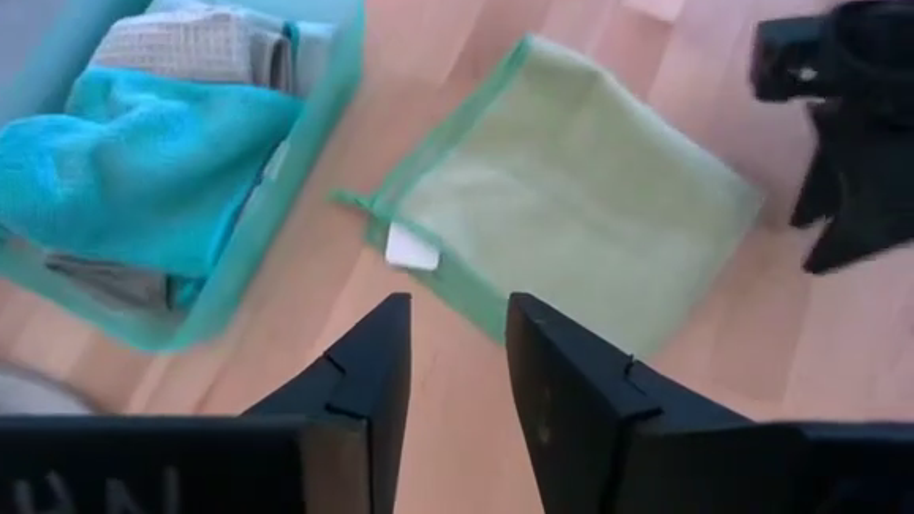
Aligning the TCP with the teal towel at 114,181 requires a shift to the left.
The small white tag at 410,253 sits 24.0cm from the gripper's fingertips.
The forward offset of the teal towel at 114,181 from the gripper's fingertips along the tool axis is 19.4cm.
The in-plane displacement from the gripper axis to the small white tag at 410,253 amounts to 1.3cm to the left and 7.6cm down.
